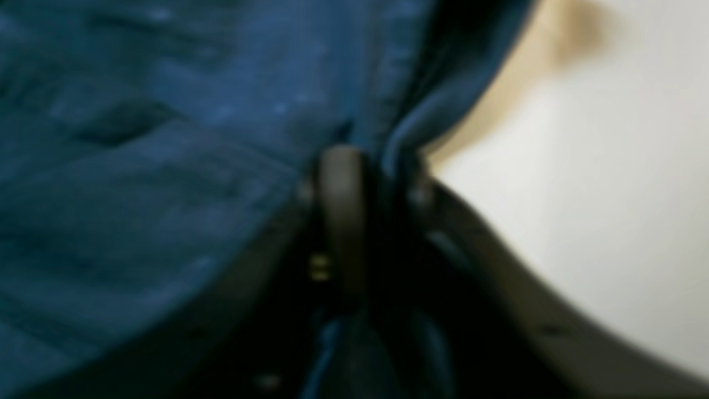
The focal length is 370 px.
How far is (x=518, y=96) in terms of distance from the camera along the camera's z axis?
3.94 inches

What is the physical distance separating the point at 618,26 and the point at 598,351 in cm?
9.2

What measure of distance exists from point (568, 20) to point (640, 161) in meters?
0.044

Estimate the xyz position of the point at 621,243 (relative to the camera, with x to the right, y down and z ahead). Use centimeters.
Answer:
(7.2, 1.2, 9.5)

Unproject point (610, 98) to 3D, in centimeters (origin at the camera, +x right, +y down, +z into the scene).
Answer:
(7.0, -2.8, 9.7)

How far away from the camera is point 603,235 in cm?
9.6

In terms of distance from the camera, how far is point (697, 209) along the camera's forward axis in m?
0.093

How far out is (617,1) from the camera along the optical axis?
9.7 cm

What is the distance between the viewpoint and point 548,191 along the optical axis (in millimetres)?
98

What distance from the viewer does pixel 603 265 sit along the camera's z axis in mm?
96

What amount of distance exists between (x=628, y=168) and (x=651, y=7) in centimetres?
4.5

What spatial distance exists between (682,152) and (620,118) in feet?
0.062

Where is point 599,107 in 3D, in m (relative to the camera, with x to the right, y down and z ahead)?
(0.067, -0.025, 0.097)

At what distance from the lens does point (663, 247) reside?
0.308ft

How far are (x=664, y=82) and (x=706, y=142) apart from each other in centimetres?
2.0

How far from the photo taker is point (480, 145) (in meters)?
0.101

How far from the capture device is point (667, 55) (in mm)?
95

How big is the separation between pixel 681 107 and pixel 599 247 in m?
0.044
